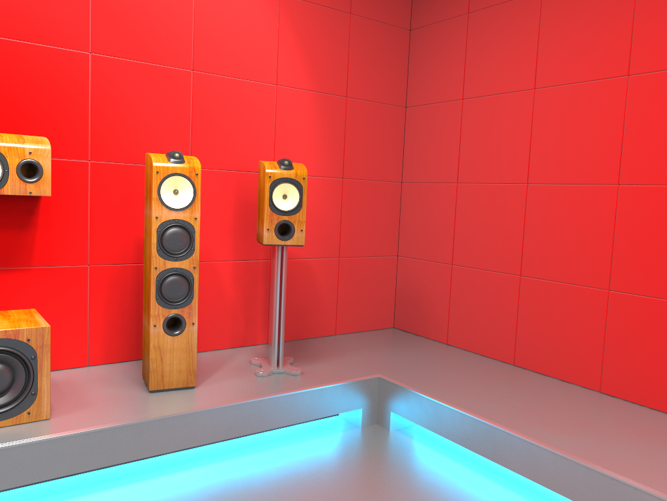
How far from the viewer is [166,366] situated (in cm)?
253

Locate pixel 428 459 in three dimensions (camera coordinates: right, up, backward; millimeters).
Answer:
(419, -922, -2552)

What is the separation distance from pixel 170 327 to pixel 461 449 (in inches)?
56.8

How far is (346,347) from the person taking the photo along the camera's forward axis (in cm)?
343

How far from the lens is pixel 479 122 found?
3.37 meters

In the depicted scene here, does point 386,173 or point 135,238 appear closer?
point 135,238

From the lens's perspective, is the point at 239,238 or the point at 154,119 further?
the point at 239,238

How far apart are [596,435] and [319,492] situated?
111cm

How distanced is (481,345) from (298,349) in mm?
1071

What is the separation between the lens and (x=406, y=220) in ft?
12.8

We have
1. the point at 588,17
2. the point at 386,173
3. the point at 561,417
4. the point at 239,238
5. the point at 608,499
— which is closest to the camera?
the point at 608,499

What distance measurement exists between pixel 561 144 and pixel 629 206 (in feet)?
1.58

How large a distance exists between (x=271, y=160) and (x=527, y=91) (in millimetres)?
1449

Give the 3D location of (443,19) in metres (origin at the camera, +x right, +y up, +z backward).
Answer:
(0.68, 1.43, -3.58)

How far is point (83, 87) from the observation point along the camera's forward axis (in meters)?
2.70

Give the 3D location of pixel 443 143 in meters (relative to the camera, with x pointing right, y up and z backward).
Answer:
(0.69, 0.66, -3.60)

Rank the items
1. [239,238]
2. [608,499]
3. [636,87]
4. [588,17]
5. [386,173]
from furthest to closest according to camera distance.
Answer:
[386,173] → [239,238] → [588,17] → [636,87] → [608,499]

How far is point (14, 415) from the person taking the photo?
2.11 meters

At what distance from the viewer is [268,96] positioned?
326 centimetres

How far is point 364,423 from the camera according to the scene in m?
2.88

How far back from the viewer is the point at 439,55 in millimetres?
3610

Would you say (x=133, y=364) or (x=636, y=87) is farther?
(x=133, y=364)

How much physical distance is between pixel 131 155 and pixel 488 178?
194cm
